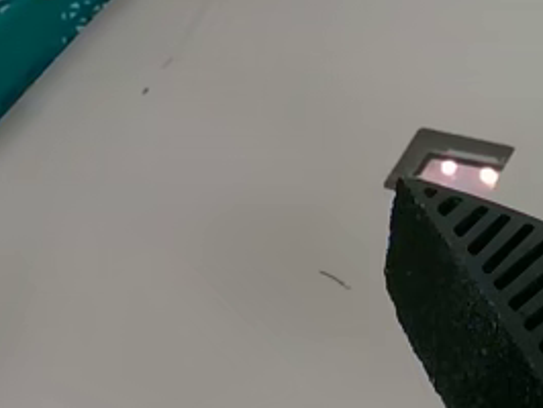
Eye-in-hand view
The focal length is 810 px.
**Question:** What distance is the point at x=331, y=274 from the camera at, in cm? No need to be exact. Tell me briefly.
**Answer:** Estimated at 47 centimeters.

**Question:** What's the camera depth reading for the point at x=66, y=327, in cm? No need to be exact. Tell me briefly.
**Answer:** Approximately 51 centimeters.

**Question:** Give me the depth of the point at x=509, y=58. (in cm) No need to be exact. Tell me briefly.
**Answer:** Estimated at 54 centimeters.

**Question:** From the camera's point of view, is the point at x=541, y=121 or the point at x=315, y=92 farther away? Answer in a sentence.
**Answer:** The point at x=315, y=92 is farther.

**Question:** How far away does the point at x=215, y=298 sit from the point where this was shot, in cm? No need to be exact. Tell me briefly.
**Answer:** Close to 49 centimeters.

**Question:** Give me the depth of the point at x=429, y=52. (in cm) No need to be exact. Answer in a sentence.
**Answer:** The depth is 57 centimeters.

